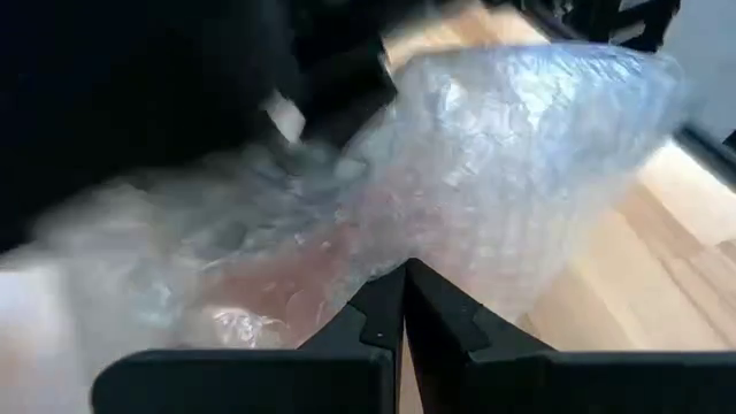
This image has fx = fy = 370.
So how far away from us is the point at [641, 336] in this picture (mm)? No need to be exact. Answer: Approx. 163 millimeters
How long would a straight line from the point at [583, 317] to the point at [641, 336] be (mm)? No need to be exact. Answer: Approx. 23 millimeters
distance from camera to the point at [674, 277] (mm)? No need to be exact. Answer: Approx. 173 millimeters
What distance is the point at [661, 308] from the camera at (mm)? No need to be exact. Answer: Approx. 167 millimeters
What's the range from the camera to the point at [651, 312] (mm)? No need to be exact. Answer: Approx. 167 millimeters
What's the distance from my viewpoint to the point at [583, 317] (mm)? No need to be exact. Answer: Approx. 172 millimeters
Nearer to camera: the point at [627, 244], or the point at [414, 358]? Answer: The point at [414, 358]
